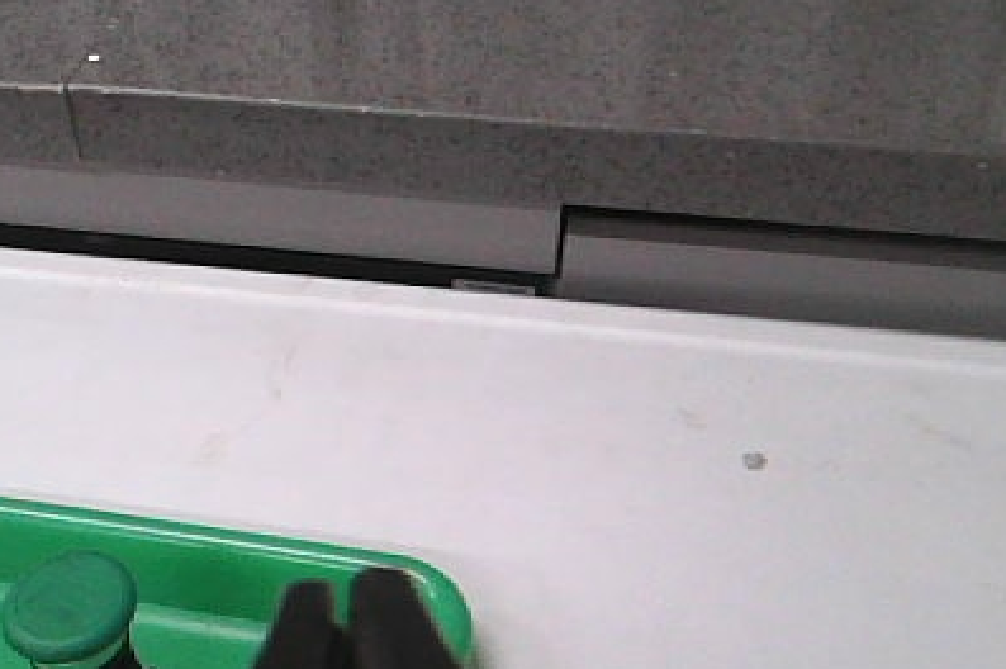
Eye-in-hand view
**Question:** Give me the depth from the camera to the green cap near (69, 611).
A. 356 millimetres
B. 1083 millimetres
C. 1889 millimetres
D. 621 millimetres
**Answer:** A. 356 millimetres

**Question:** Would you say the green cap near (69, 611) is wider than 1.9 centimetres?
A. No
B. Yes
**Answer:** B. Yes

